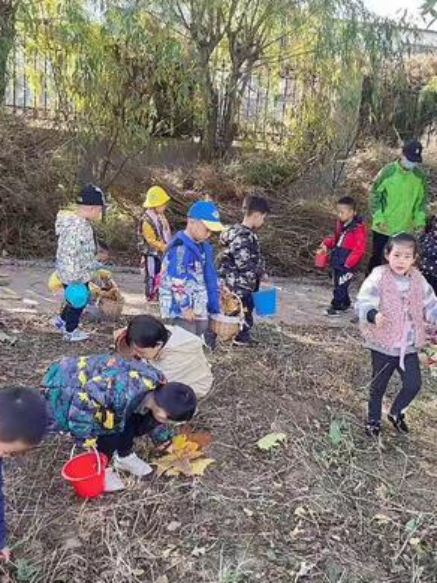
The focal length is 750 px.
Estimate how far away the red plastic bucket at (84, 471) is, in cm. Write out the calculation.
Opposite edges: (84, 451), (84, 498)
Actual size: about 21.7 cm
Size in pixels = 498 - 451 = 47 px
Depth = focal length * actual size / size in pixels = 750 * 21.7 / 47 = 346.3 cm
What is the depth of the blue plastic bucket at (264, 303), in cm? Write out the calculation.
Opposite edges: (269, 286), (269, 317)
Actual size: about 24.0 cm
Size in pixels = 317 - 286 = 31 px
Depth = focal length * actual size / size in pixels = 750 * 24.0 / 31 = 580.6 cm
